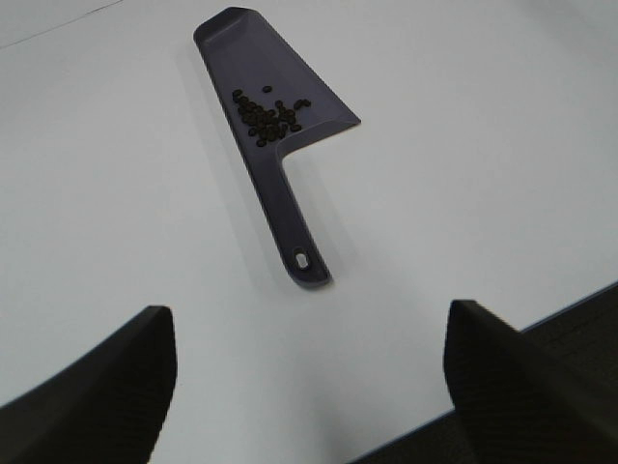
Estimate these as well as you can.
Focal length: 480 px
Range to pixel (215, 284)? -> 38.2 cm
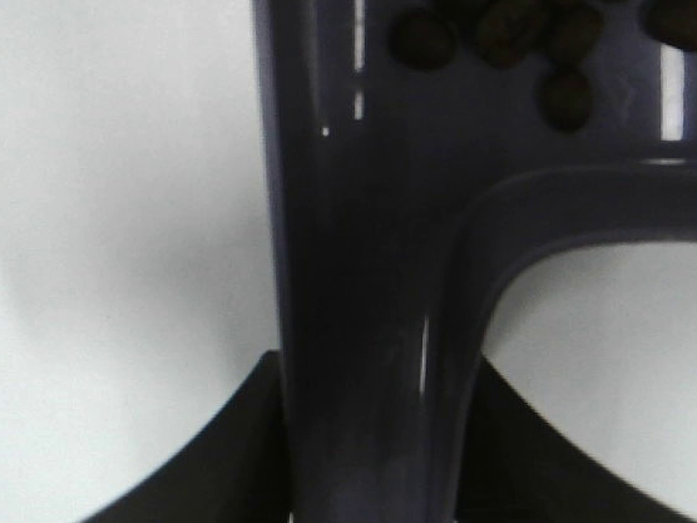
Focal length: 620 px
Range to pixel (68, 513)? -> 17.5 cm
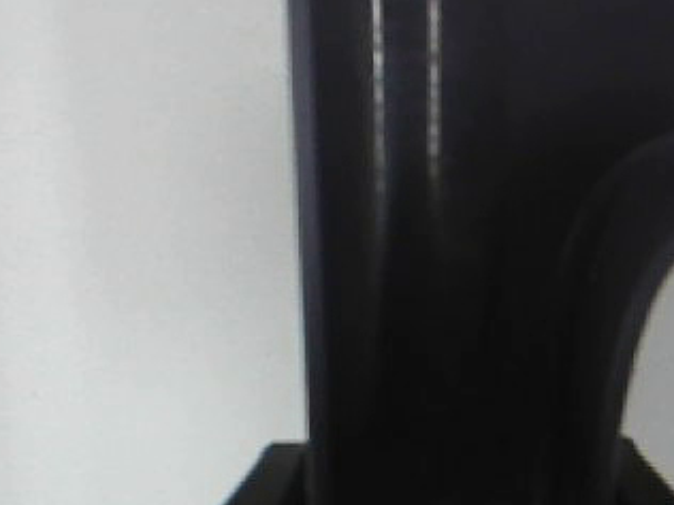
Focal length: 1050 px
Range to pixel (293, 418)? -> 21.4 cm
